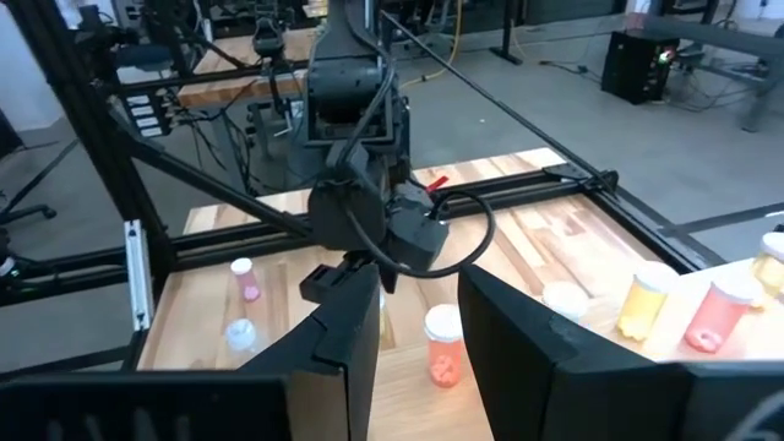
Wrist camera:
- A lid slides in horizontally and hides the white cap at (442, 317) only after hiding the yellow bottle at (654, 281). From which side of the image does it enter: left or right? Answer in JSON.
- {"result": "right"}
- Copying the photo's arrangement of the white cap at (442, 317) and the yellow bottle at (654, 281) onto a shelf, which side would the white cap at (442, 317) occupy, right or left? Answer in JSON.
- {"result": "left"}
